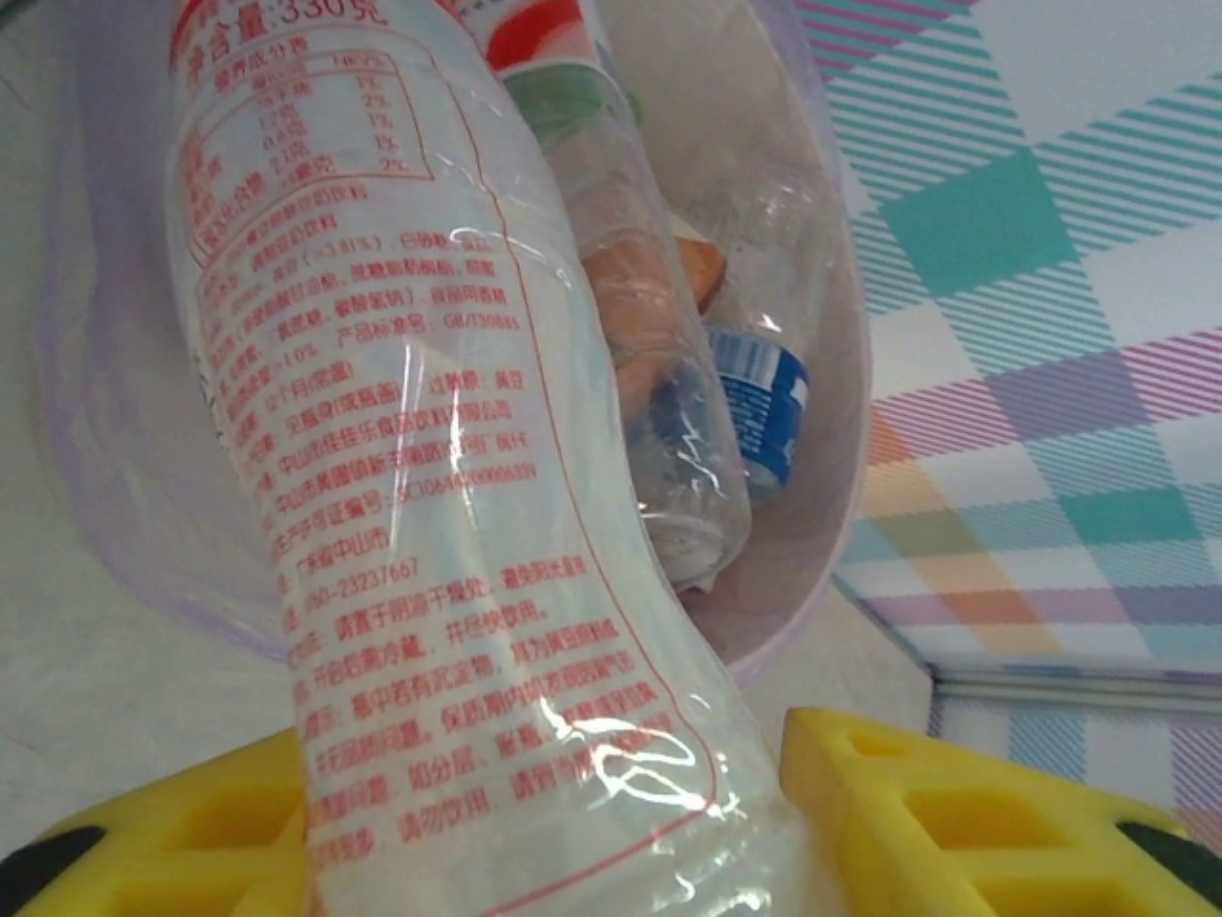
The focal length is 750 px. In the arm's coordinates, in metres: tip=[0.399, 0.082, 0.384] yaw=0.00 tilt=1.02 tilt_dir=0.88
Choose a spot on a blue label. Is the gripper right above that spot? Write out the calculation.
Blue label: at (760, 373)
Spot straight below the gripper: (31, 686)
Gap right in the picture ≈ 0.141 m
Gap up in the picture ≈ 0.106 m
Picture right, in the arm's axes = (cos(yaw), sin(yaw)) = (cos(0.00), sin(0.00)) = (1.000, 0.000)
Picture up, in the arm's axes = (-sin(yaw), cos(yaw)) = (0.000, 1.000)
Move = gap right * picture right + gap up * picture up = 0.141 * (1.000, 0.000) + 0.106 * (0.000, 1.000) = (0.141, 0.106) m
New position = tip + move = (0.399, 0.082) + (0.141, 0.106) = (0.540, 0.188) m
Length of the move = sqrt(0.141^2 + 0.106^2) = 0.176 m
Lined up (within 0.02 m)? 0.176 >= 0.02, so no
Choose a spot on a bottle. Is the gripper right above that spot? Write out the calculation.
Bottle: at (545, 46)
Spot straight below the gripper: (31, 686)
Gap right in the picture ≈ 0.030 m
Gap up in the picture ≈ 0.160 m
Picture right, in the arm's axes = (cos(yaw), sin(yaw)) = (cos(0.00), sin(0.00)) = (1.000, 0.000)
Picture up, in the arm's axes = (-sin(yaw), cos(yaw)) = (0.000, 1.000)
Move = gap right * picture right + gap up * picture up = 0.030 * (1.000, 0.000) + 0.160 * (0.000, 1.000) = (0.030, 0.160) m
New position = tip + move = (0.399, 0.082) + (0.030, 0.160) = (0.429, 0.242) m
Length of the move = sqrt(0.030^2 + 0.160^2) = 0.163 m
Lined up (within 0.02 m)? 0.163 >= 0.02, so no
